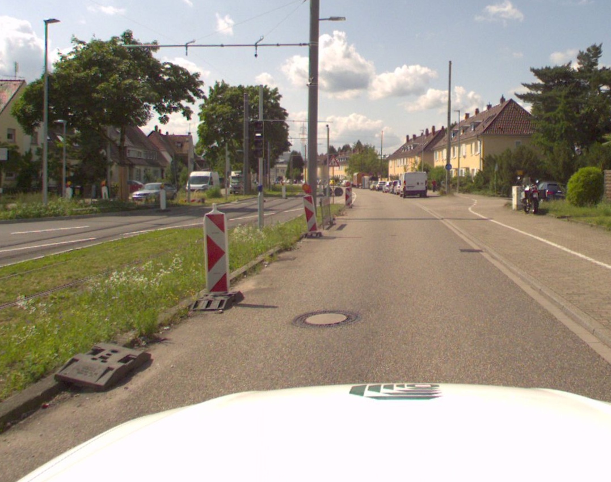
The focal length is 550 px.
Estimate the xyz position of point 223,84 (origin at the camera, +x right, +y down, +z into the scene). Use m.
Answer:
(-8.80, -17.57, 62.73)

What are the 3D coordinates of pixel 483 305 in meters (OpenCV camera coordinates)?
(2.18, 0.77, 6.51)

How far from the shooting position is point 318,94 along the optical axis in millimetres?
23332

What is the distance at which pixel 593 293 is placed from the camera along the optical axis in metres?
6.75

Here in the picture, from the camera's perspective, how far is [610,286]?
23.2ft

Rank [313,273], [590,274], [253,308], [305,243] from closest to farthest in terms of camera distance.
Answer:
[253,308] < [590,274] < [313,273] < [305,243]

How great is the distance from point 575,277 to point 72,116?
3137cm

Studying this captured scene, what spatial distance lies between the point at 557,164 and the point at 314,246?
124 feet

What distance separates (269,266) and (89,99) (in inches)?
991

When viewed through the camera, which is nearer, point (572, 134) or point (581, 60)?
point (572, 134)

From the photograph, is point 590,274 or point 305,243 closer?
point 590,274

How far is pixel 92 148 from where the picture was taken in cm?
4804

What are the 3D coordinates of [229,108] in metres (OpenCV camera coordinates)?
(-7.65, -14.08, 59.42)

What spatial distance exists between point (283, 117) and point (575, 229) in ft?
165

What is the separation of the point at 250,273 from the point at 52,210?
1928cm

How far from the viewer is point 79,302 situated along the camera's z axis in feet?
26.3

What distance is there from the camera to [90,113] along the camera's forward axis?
1307 inches

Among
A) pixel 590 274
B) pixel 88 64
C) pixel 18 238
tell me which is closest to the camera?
pixel 590 274

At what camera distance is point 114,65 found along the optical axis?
31.2 meters

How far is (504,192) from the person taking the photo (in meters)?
43.5

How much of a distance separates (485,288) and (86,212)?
2362 centimetres

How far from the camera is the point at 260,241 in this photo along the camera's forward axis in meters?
13.3
